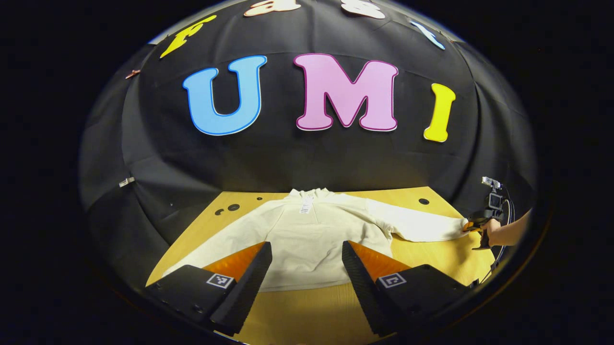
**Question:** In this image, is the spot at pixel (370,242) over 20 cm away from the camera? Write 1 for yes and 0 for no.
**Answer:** 1

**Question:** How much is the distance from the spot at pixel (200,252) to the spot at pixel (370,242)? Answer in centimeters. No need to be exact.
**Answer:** That's roughly 50 cm.

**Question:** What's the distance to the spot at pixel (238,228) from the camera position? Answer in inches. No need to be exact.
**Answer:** 18 in.

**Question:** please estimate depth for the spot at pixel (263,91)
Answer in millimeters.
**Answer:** 397 mm or so.

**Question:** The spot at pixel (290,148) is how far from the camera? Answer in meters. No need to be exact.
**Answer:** The spot at pixel (290,148) sits about 0.52 m away.

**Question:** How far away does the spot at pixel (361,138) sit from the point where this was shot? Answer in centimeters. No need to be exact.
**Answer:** The camera is 48 cm from the spot at pixel (361,138).

